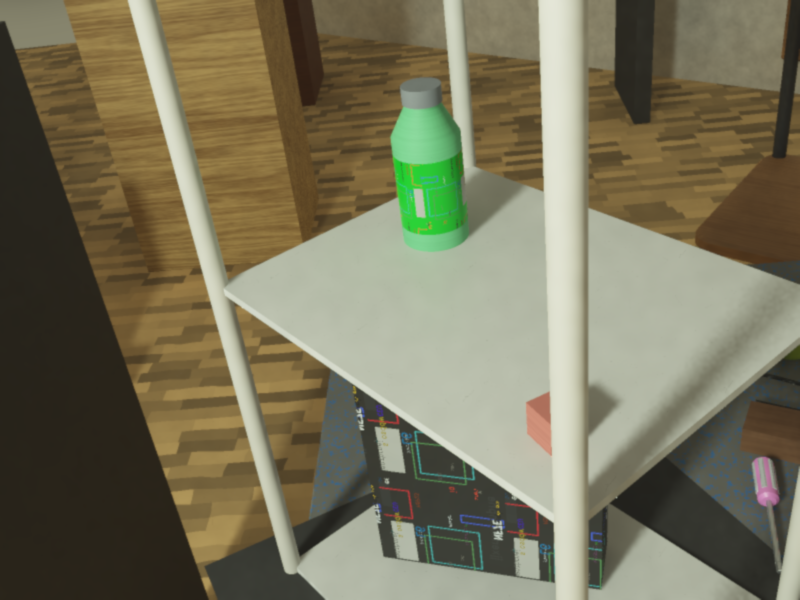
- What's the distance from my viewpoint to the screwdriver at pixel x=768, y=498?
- 33.6 in, roughly.
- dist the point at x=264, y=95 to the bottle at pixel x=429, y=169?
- Just about 73.5 in.
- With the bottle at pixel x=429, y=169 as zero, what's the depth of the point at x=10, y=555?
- Around 13.0 in deeper.
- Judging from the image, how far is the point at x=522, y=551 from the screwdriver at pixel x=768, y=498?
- I get 9.9 in.
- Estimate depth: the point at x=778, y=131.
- It's about 73.6 in away.
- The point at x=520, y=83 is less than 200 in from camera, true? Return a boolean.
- True
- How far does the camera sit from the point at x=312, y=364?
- 88.6 in or so.
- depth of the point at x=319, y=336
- It's 24.3 in away.
